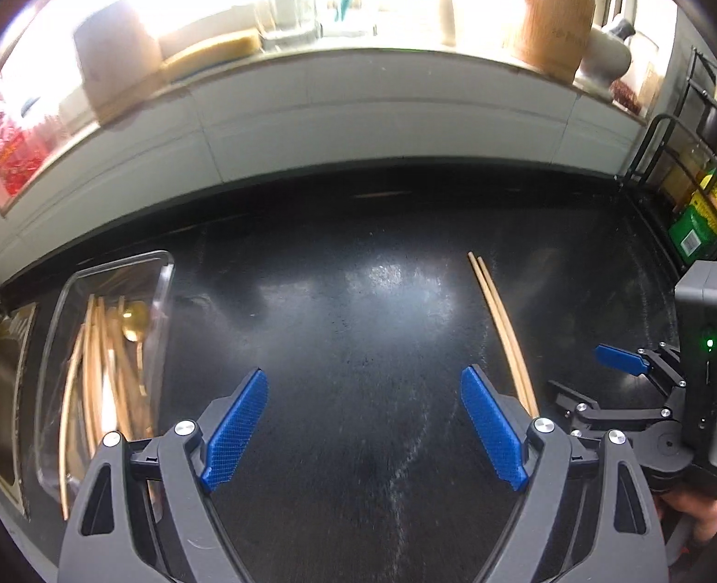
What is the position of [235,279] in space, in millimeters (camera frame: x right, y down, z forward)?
(-123, -12, 265)

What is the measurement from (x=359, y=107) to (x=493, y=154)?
0.607 feet

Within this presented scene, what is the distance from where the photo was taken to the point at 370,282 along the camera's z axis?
259 millimetres

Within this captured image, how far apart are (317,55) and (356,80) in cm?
4.7

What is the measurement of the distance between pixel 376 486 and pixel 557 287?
0.863 feet

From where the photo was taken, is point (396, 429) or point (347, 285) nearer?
point (396, 429)

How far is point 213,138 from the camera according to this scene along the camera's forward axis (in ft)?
0.79

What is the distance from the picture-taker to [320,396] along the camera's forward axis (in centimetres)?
20.6

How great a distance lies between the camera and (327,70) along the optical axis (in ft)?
0.67

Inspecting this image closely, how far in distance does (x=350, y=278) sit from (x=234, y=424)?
193 mm

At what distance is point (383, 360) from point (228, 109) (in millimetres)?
277

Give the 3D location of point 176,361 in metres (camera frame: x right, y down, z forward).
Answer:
(-0.169, 0.065, 0.219)

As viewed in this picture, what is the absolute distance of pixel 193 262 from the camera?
0.912 feet

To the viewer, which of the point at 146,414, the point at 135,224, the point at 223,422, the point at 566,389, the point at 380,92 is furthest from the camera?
the point at 135,224

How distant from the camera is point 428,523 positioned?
0.495 feet

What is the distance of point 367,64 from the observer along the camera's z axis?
20.4 centimetres

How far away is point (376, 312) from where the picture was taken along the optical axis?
243mm

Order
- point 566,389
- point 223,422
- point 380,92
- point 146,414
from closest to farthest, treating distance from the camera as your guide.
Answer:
point 223,422 → point 566,389 → point 146,414 → point 380,92

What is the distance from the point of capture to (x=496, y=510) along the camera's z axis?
150 mm

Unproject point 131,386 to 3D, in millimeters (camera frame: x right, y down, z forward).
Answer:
(-218, 90, 196)

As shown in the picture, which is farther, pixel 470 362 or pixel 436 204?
pixel 436 204

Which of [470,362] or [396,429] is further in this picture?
[470,362]

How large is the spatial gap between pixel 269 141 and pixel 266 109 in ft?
0.12
